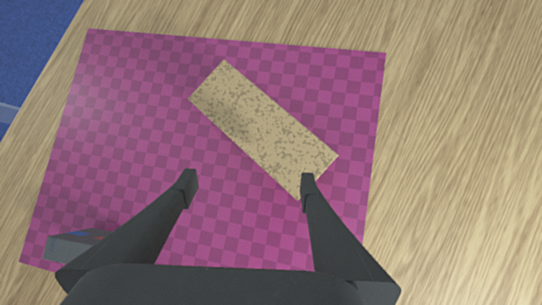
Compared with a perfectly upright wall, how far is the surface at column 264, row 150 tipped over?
Approximately 90 deg.
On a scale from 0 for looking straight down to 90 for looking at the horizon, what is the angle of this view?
Approximately 11 deg.
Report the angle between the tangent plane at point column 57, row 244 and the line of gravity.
Approximately 90 deg.
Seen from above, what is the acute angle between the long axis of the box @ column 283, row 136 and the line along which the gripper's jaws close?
Approximately 41 deg.
